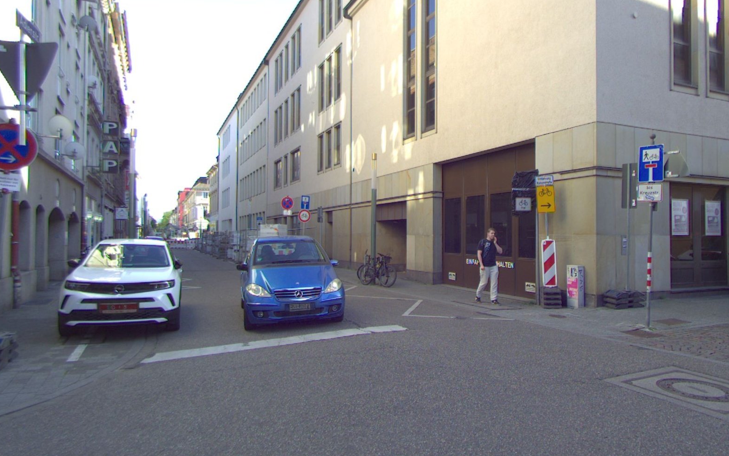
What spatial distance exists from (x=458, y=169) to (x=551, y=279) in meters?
5.68

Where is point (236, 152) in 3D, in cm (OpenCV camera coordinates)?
(-1467, -840, 5370)

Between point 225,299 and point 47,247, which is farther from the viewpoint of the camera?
point 47,247

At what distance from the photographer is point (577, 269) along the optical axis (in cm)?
1022

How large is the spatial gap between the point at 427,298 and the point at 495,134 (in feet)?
16.5

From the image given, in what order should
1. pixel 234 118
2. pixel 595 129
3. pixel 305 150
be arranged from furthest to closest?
1. pixel 234 118
2. pixel 305 150
3. pixel 595 129

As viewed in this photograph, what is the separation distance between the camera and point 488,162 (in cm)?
1381

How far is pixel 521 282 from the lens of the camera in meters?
12.4

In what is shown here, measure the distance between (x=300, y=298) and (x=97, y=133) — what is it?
22.2 m

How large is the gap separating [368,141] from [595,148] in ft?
39.1

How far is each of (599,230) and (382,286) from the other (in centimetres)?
644

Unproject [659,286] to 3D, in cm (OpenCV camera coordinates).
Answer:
(715, 138, 1080)

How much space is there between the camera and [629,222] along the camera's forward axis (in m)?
10.5

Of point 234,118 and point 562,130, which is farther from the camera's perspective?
point 234,118

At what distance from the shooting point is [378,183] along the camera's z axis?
19738 mm

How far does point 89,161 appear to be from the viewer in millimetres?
22714

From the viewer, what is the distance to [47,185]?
551 inches

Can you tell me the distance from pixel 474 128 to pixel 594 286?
19.2ft

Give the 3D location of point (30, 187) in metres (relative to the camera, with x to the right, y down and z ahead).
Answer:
(-8.46, -1.00, 12.07)

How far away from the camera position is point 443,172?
52.6 ft

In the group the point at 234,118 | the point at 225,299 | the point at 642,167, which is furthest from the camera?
the point at 234,118

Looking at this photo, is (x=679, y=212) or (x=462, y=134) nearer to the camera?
(x=679, y=212)

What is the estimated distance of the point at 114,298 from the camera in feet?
23.9
